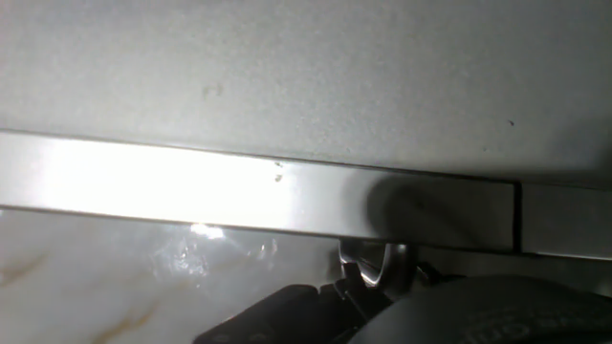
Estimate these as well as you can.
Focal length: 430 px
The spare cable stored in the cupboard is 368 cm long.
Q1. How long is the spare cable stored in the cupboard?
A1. The spare cable is 368 cm long.

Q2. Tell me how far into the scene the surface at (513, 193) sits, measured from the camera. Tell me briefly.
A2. Roughly 0.146 m from the viewpoint.

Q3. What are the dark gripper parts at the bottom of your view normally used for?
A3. They are normally used for grasping and holding objects.

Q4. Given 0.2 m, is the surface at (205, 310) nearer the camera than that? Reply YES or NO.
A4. NO

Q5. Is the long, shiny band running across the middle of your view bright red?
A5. No, it's silver.

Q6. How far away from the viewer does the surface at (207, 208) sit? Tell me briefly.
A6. It's about 0.139 m away.

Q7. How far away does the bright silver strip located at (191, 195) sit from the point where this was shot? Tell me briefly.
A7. I'd say 0.139 m.

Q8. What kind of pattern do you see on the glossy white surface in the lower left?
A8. Brownish, marble-like streaks

